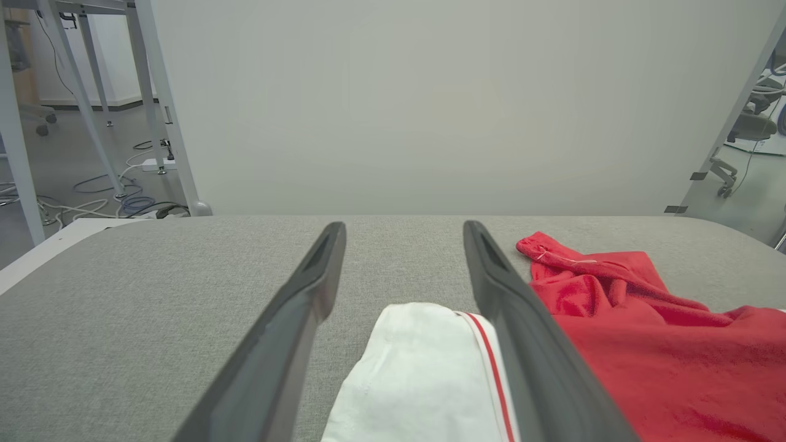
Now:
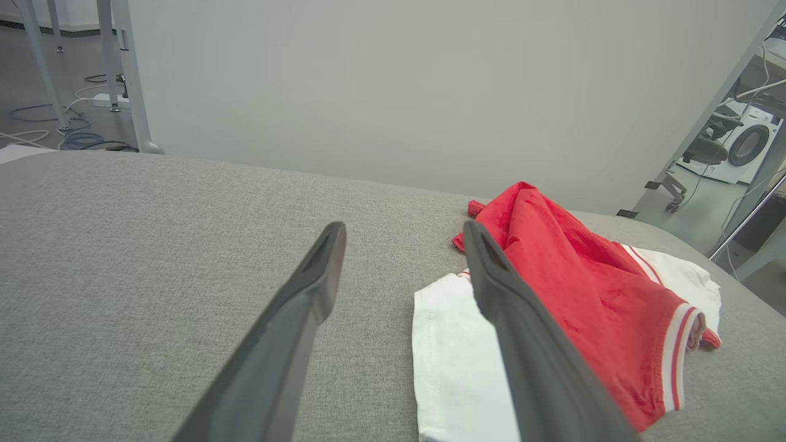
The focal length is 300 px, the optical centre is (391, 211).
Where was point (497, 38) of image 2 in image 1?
[510, 58]
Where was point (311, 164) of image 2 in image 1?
[344, 202]
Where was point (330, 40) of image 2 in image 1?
[350, 87]
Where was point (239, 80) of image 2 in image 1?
[272, 135]
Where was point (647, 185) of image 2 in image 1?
[692, 177]
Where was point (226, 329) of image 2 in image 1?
hidden
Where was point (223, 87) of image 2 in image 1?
[258, 144]
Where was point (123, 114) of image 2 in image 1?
[170, 175]
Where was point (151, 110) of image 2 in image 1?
[196, 173]
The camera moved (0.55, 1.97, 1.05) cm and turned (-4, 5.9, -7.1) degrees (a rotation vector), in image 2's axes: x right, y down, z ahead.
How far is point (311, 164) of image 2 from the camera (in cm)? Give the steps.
Match in image 1: (344, 202)
Lens distortion: small
Corrected for the turn = (344, 202) rotated by (4, -5.9, 7.1) degrees = (314, 173)
Parallax in y = 173 − 164 = 9 px, too small to triangulate
Depth ≈ 65.9 cm
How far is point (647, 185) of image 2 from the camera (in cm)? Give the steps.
Match in image 1: (692, 177)
Lens distortion: too large to triangulate
Depth ≈ 74.2 cm
